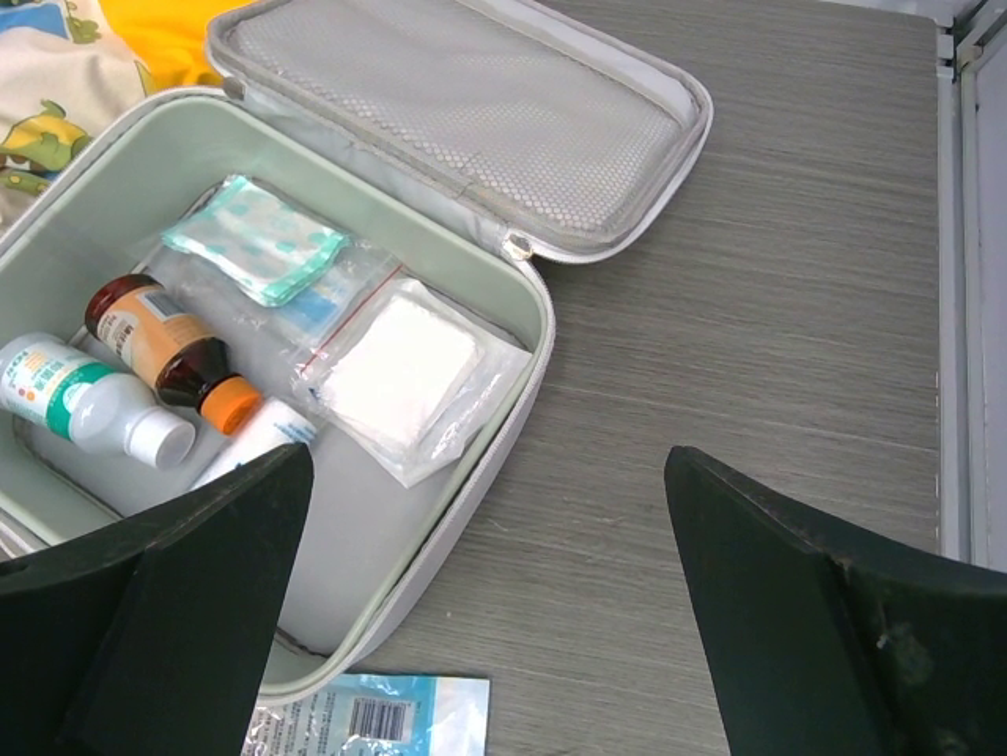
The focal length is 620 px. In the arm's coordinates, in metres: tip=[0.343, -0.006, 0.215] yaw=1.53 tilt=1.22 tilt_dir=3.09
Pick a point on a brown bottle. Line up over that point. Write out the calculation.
Brown bottle: pixel (165, 345)
Going straight down, the gripper lands at: (483, 540)
Gap right in the image: about -0.164 m
Gap up in the image: about 0.092 m
Image right, in the arm's axes = (cos(yaw), sin(yaw)) = (cos(1.53), sin(1.53)) = (0.041, 0.999)
Image up, in the arm's axes = (-sin(yaw), cos(yaw)) = (-0.999, 0.041)
Move = gap right * image right + gap up * image up = -0.164 * (0.041, 0.999) + 0.092 * (-0.999, 0.041) = (-0.099, -0.160) m
New position = tip + move = (0.343, -0.006) + (-0.099, -0.160) = (0.244, -0.166) m
Length of the move = sqrt((-0.099)^2 + (-0.160)^2) = 0.188 m
Lined up to begin with (within 0.02 m)? 0.188 >= 0.02, so no
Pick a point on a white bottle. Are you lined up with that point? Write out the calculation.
White bottle: pixel (54, 385)
Going straight down, the gripper lands at: (483, 540)
Gap right in the image: about -0.218 m
Gap up in the image: about 0.071 m
Image right, in the arm's axes = (cos(yaw), sin(yaw)) = (cos(1.53), sin(1.53)) = (0.041, 0.999)
Image up, in the arm's axes = (-sin(yaw), cos(yaw)) = (-0.999, 0.041)
Move = gap right * image right + gap up * image up = -0.218 * (0.041, 0.999) + 0.071 * (-0.999, 0.041) = (-0.080, -0.215) m
New position = tip + move = (0.343, -0.006) + (-0.080, -0.215) = (0.263, -0.221) m
Length of the move = sqrt((-0.080)^2 + (-0.215)^2) = 0.229 m
Lined up (within 0.02 m)? 0.229 >= 0.02, so no
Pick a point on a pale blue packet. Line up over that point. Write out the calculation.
Pale blue packet: pixel (268, 244)
Going straight down, the gripper lands at: (483, 540)
Gap right in the image: about -0.125 m
Gap up in the image: about 0.162 m
Image right, in the arm's axes = (cos(yaw), sin(yaw)) = (cos(1.53), sin(1.53)) = (0.041, 0.999)
Image up, in the arm's axes = (-sin(yaw), cos(yaw)) = (-0.999, 0.041)
Move = gap right * image right + gap up * image up = -0.125 * (0.041, 0.999) + 0.162 * (-0.999, 0.041) = (-0.167, -0.118) m
New position = tip + move = (0.343, -0.006) + (-0.167, -0.118) = (0.176, -0.124) m
Length of the move = sqrt((-0.167)^2 + (-0.118)^2) = 0.204 m
Lined up to begin with (within 0.02 m)? 0.204 >= 0.02, so no
